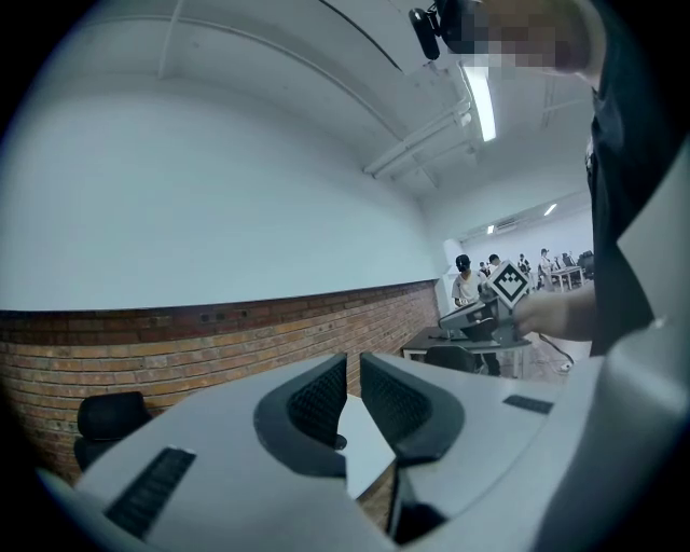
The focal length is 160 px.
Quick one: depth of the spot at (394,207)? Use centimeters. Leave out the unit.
201.7
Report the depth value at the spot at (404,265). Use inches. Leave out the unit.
70.6
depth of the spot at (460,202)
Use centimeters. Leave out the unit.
245.0
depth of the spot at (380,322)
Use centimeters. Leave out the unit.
147.6
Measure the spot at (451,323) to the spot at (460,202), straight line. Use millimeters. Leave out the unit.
3208
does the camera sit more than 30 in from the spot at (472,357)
yes
